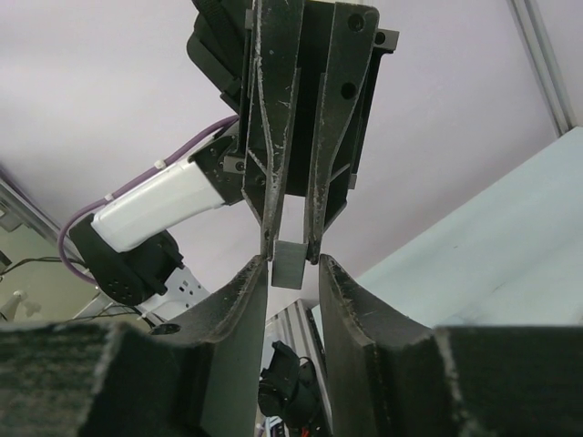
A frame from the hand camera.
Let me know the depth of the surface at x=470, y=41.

~702 mm

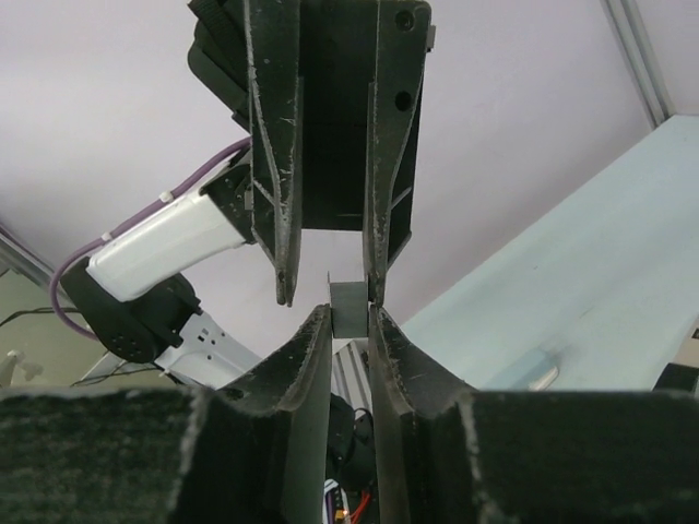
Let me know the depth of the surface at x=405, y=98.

~161 mm

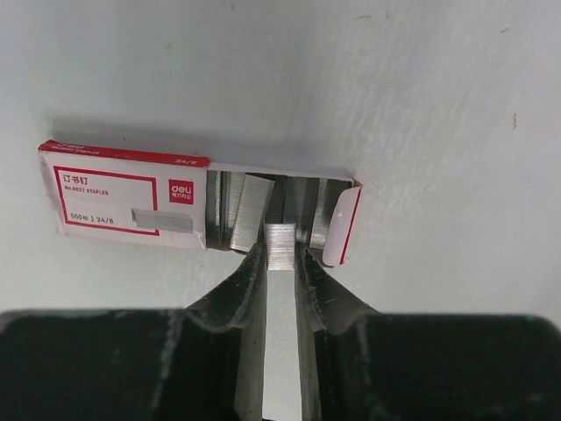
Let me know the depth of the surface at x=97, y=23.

~122 mm

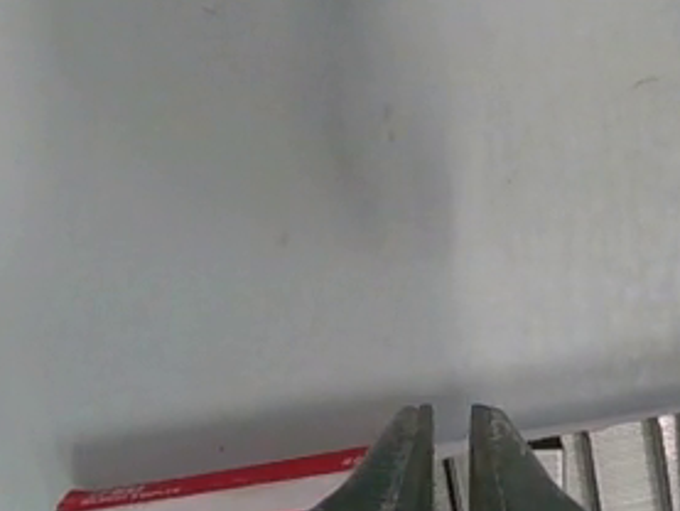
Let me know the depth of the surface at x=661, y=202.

~165 mm

